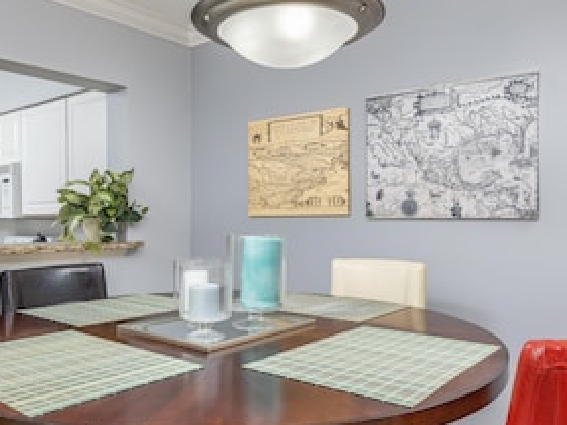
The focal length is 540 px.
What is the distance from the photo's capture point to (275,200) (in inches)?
113

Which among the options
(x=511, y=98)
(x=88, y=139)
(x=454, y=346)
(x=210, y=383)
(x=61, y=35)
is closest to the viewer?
(x=210, y=383)

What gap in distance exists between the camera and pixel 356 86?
103 inches

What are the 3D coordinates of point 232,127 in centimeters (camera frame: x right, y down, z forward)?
(-30, -47, 307)

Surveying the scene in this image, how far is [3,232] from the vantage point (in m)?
4.38

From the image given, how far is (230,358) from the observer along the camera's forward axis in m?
1.19

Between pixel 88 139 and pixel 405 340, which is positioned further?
pixel 88 139

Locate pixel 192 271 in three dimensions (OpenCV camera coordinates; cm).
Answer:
(-25, 16, 140)

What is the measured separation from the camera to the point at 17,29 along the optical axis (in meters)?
2.44

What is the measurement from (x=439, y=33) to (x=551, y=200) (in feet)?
2.77

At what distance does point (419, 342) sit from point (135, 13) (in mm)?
2371

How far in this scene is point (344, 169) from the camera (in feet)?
8.65

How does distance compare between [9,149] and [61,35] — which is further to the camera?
[9,149]

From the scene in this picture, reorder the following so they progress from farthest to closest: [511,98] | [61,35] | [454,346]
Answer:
1. [61,35]
2. [511,98]
3. [454,346]

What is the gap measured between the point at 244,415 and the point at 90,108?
2.76 m

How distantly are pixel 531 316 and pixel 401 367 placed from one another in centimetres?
123

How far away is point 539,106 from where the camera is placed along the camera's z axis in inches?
84.2

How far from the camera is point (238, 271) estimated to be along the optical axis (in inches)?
60.3

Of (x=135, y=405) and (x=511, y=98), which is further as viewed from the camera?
(x=511, y=98)

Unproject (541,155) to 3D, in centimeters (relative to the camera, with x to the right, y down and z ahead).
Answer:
(96, -21, 213)

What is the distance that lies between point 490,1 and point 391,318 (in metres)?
1.41

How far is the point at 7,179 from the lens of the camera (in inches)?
145

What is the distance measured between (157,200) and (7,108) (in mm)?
1665
